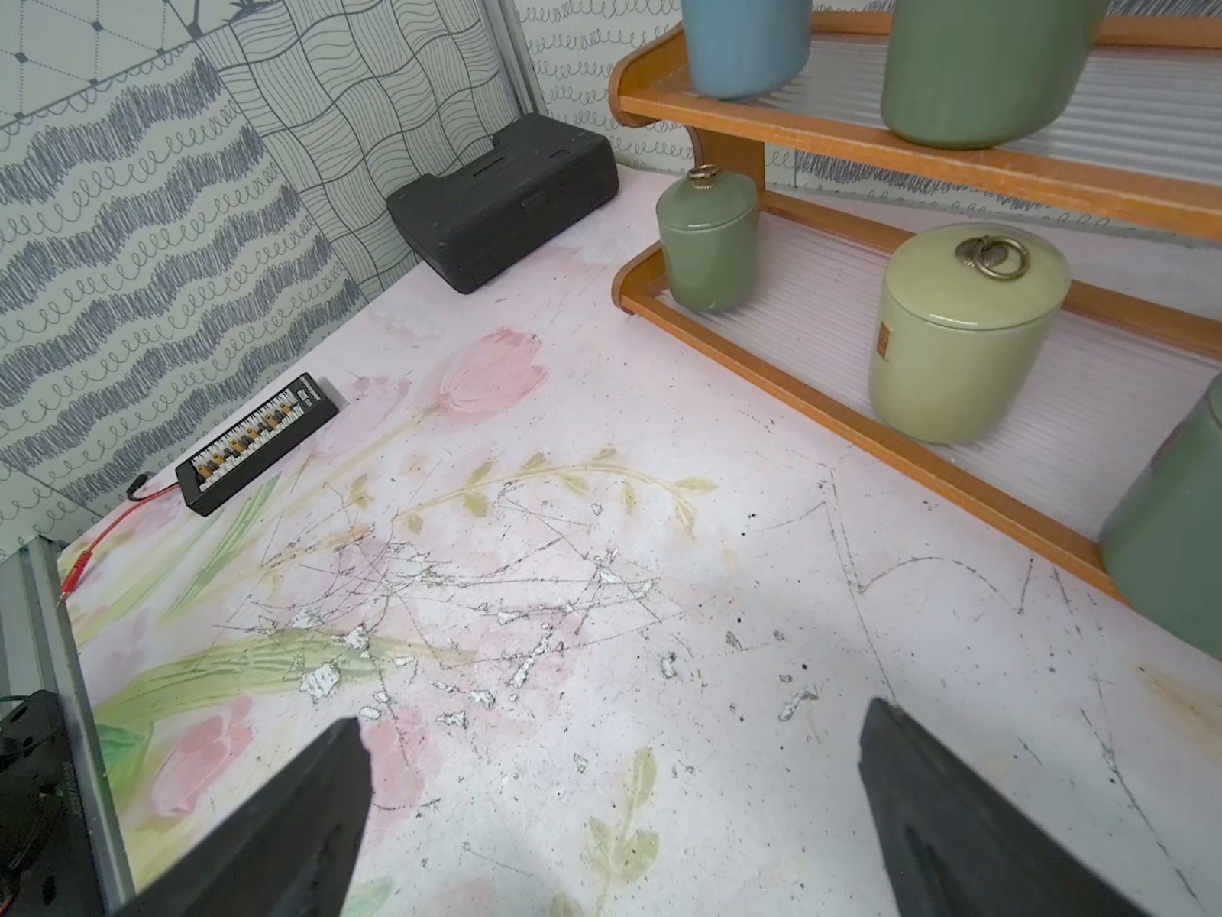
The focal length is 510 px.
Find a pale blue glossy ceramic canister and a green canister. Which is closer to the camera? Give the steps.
Pale blue glossy ceramic canister: at (748, 40), depth ≈ 29.1 cm
Green canister: at (707, 208), depth ≈ 36.6 cm
Compare the depths: 29.1 < 36.6
Answer: pale blue glossy ceramic canister
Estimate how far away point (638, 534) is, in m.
0.337
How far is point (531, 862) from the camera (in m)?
0.246
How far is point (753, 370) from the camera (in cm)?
36.6
